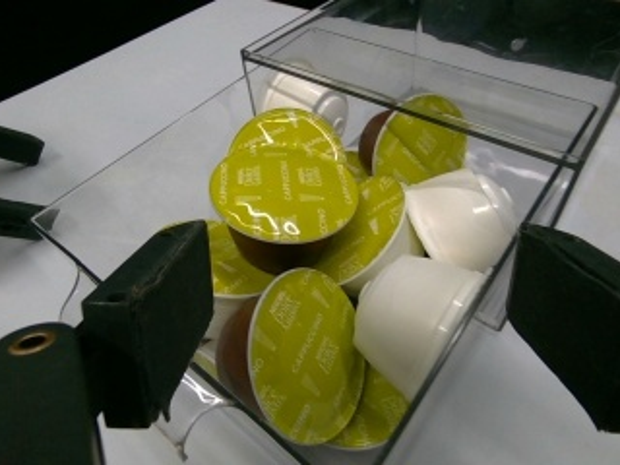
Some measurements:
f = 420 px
camera depth of the box located at (417, 82):
0.19 m
the point at (619, 161) depth beyond the point at (514, 214):
0.13 m
estimated depth of the point at (454, 295):
0.12 m
Distance (the point at (400, 64), the point at (454, 295)):
0.13 m
deeper of the point at (281, 415) and the point at (281, 177):
the point at (281, 177)
nearest pick (the point at (431, 216), the point at (400, 64)):
the point at (431, 216)
